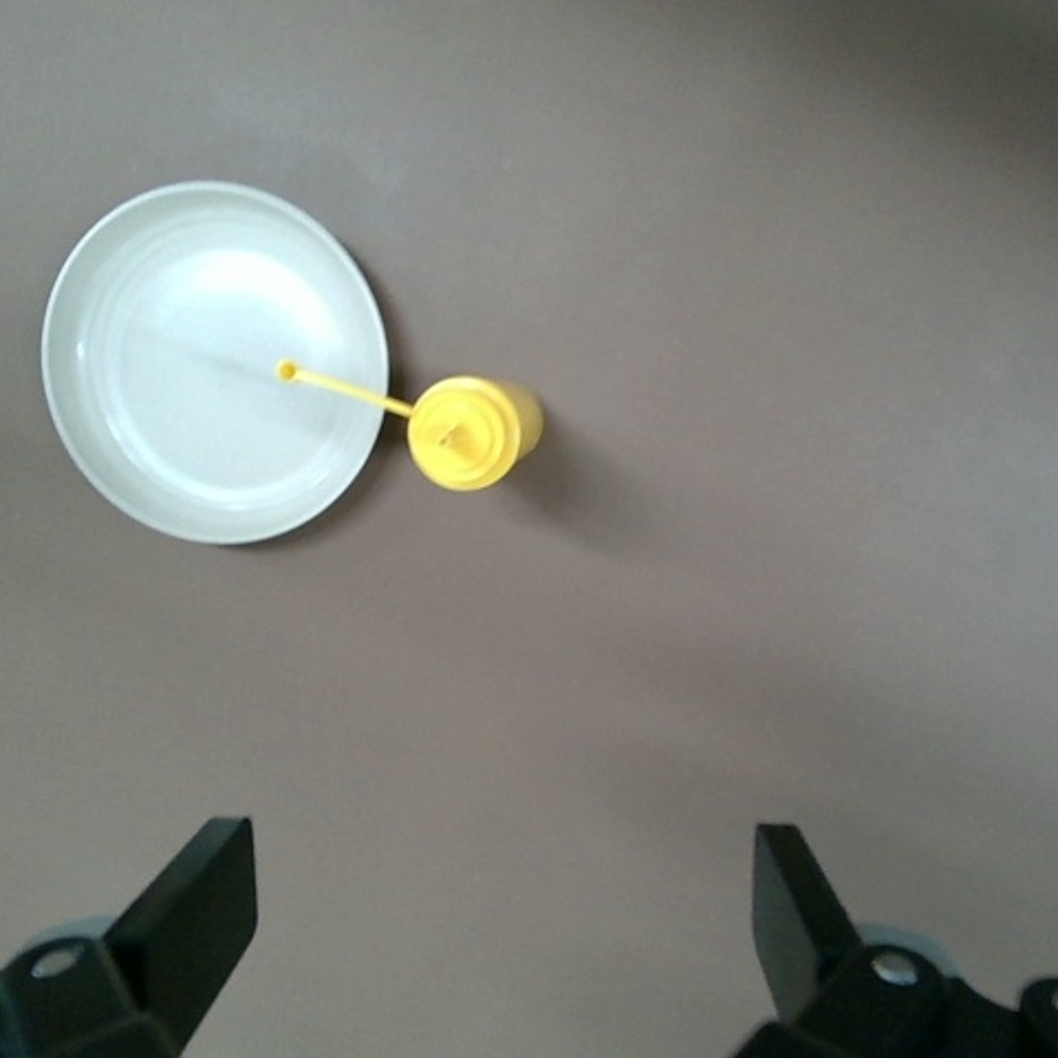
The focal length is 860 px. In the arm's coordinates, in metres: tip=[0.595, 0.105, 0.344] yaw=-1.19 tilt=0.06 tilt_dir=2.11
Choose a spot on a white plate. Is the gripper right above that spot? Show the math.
White plate: at (201, 285)
Spot straight below the gripper: (575, 560)
Offset right in the image ≈ -0.213 m
Offset up in the image ≈ 0.163 m
Image right, in the arm's axes = (cos(yaw), sin(yaw)) = (cos(-1.19), sin(-1.19)) = (0.372, -0.928)
Image up, in the arm's axes = (-sin(yaw), cos(yaw)) = (0.928, 0.372)
Move = offset right × image right + offset up × image up = -0.213 × (0.372, -0.928) + 0.163 × (0.928, 0.372) = (0.072, 0.258) m
New position = tip + move = (0.595, 0.105) + (0.072, 0.258) = (0.667, 0.363) m
Distance to move = √(0.072² + 0.258²) = 0.268 m
Lined up (within 0.02 m)? 0.268 ≥ 0.02, so no
